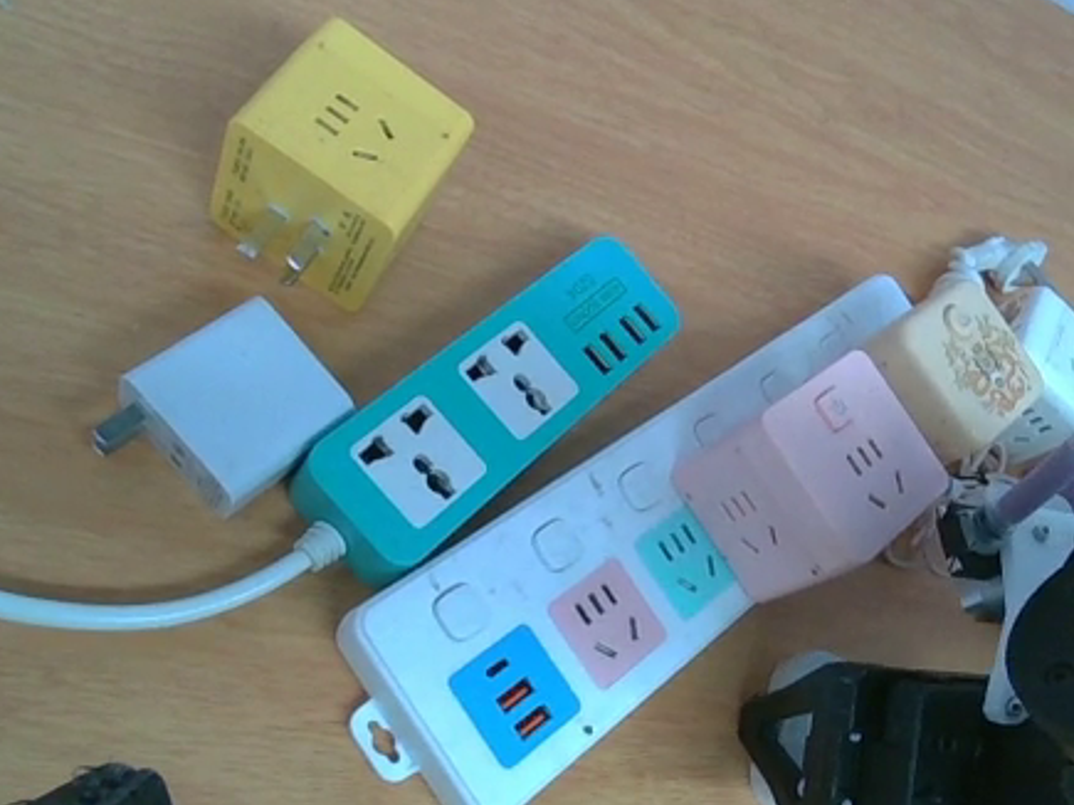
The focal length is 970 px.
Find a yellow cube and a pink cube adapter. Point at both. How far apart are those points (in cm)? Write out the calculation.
Yellow cube: pixel (344, 156), depth: about 29.8 cm
Pink cube adapter: pixel (820, 477), depth: about 30.9 cm
Gap across the image: about 18.0 cm
Depth gap = 30.9 - 29.8 = 1.1 cm
Straight-line distance = sqrt(gap across the image^2 + depth gap^2) = sqrt(18.0^2 + 1.1^2) = 18.0 cm
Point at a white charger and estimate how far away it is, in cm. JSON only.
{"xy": [228, 403], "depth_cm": 29.0}
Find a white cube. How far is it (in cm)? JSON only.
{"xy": [1060, 351], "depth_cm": 44.4}
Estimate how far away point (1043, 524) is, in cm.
29.2
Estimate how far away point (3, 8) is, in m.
0.32
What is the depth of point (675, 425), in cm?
36.4
